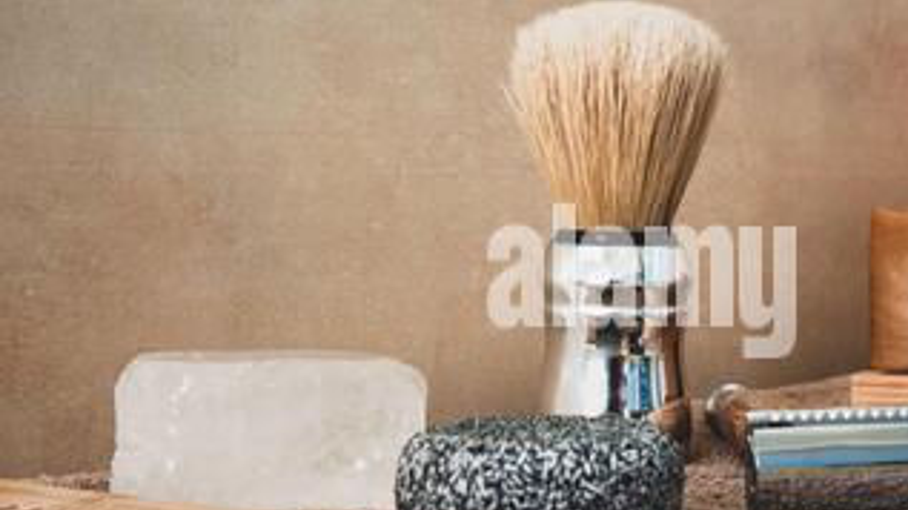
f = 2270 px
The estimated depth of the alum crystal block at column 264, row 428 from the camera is 56 cm.
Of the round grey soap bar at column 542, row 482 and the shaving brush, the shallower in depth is the round grey soap bar.
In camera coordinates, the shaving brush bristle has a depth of 60 cm.
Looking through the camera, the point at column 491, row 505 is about 51 cm away.
